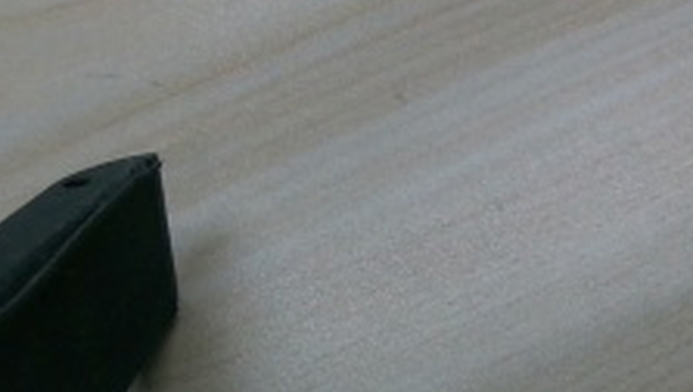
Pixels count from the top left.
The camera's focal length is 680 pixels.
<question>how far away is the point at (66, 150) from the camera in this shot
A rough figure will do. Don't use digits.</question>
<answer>twelve centimetres</answer>
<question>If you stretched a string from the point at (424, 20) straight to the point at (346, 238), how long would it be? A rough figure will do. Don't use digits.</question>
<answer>four centimetres</answer>
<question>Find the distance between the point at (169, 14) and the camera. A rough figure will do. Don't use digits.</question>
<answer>thirteen centimetres</answer>
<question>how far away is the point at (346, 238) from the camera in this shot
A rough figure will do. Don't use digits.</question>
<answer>eleven centimetres</answer>
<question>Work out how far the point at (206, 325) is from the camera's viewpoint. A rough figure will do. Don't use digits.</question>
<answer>eleven centimetres</answer>
